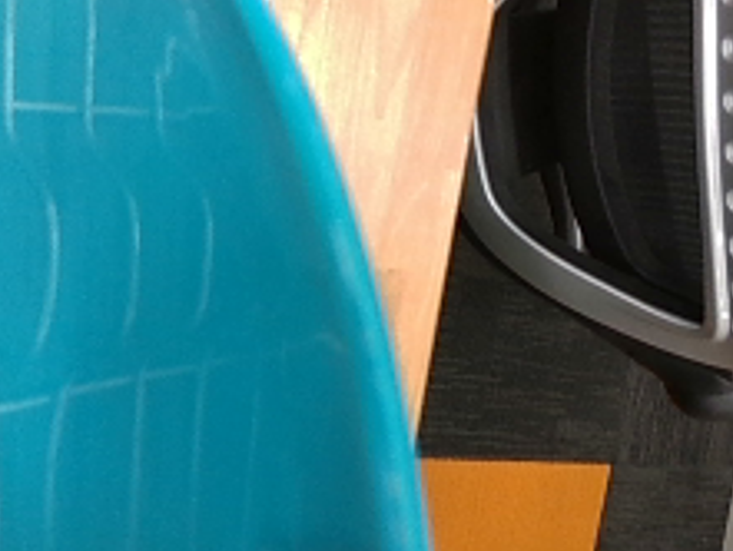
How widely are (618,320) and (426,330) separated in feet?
1.549

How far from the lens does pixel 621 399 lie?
163.2cm

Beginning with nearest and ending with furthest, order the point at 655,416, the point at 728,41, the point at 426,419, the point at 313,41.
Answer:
the point at 313,41, the point at 728,41, the point at 426,419, the point at 655,416

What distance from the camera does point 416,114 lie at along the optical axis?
411 millimetres

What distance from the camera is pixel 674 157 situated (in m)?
0.904

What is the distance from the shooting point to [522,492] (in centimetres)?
154.5

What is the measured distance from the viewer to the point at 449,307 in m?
1.416

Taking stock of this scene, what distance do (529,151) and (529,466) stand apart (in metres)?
0.718

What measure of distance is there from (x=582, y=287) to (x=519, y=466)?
0.719 meters

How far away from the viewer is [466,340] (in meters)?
1.445

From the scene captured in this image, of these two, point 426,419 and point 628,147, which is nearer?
point 628,147

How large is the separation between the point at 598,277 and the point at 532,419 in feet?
2.304

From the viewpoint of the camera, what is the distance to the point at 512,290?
4.826 feet

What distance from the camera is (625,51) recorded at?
87.7 cm

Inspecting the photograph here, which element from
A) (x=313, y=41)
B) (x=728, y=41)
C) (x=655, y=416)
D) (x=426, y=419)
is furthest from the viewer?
(x=655, y=416)

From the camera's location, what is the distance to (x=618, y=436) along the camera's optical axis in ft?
5.399

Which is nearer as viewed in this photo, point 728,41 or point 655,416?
point 728,41

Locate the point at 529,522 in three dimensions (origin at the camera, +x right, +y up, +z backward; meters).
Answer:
(0.245, -0.373, -1.565)

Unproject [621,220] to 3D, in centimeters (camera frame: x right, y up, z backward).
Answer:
(22.3, 4.8, -89.4)

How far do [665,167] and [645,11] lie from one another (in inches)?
5.45

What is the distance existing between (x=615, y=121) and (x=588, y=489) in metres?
0.894

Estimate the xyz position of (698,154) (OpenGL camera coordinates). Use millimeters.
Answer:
(237, 87, -734)
